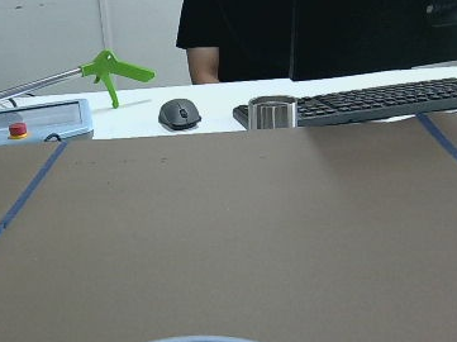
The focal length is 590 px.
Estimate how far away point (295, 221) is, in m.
0.449
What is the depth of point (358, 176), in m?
0.514
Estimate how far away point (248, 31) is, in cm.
163.0
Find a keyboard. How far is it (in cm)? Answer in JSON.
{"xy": [442, 94], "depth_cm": 101.5}
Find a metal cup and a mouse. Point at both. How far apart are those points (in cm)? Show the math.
Metal cup: at (270, 110), depth ~ 68.9 cm
Mouse: at (177, 113), depth ~ 104.5 cm
Gap across the image ~ 9.9 cm
Depth gap = 104.5 - 68.9 = 35.6 cm
Distance = sqrt(gap across the image**2 + depth gap**2) = sqrt(9.9**2 + 35.6**2) = 37.0 cm
